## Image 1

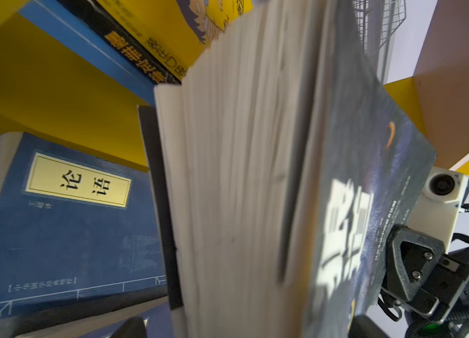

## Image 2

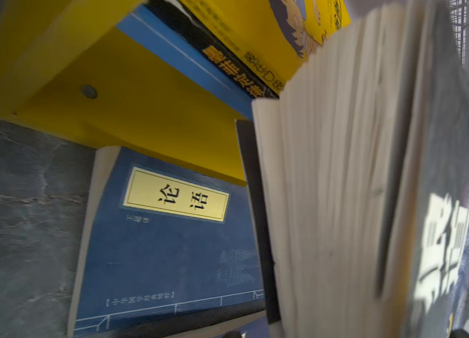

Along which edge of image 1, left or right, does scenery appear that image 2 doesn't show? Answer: right
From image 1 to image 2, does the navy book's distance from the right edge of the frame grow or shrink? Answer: shrink
